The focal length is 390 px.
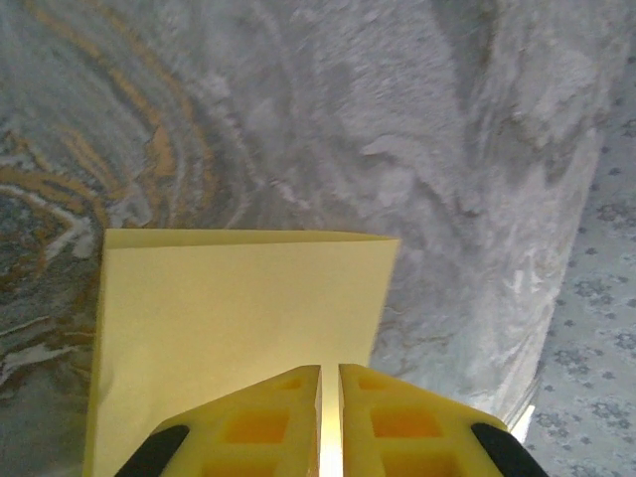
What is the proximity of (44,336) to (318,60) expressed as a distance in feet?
0.293

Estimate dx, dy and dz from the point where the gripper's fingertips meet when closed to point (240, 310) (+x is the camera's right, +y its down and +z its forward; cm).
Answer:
(-2.3, -1.6, 1.2)

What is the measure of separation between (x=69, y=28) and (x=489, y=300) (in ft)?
0.931

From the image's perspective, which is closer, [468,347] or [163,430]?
[163,430]

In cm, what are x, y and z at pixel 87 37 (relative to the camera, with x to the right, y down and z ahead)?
(-4.0, -3.4, 6.5)

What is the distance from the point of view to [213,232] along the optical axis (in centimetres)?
9.3

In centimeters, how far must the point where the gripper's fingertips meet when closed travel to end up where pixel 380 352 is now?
8.8

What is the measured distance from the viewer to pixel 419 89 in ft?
0.471

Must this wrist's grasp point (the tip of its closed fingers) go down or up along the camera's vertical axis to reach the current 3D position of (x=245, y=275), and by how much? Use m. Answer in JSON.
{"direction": "up", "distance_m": 0.025}

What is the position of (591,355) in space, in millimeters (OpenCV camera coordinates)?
(404, 175, 579)

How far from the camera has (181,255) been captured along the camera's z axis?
8.7 centimetres

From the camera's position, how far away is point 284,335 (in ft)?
0.396

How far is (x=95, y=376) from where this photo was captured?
0.267 ft

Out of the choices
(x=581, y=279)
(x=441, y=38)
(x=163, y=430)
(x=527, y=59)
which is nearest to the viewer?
(x=163, y=430)

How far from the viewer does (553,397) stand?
0.623m

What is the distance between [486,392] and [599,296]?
33.3 centimetres

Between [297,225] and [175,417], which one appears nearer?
[175,417]

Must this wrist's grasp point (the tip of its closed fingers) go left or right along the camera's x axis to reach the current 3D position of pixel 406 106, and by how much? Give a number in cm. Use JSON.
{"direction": "right", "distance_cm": 2.9}

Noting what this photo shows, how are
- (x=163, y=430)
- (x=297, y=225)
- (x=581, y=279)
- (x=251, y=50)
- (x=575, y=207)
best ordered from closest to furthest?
1. (x=163, y=430)
2. (x=251, y=50)
3. (x=297, y=225)
4. (x=575, y=207)
5. (x=581, y=279)

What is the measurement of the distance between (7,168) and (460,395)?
0.999ft

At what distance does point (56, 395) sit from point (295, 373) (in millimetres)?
48

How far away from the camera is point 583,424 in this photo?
0.599m

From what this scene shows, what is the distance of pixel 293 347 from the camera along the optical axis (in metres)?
0.125

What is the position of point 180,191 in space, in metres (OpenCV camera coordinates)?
(-0.031, -0.010, 0.085)

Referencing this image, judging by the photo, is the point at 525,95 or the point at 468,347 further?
the point at 468,347

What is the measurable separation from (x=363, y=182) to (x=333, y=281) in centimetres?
3.5

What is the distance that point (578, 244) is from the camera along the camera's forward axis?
1.878 ft
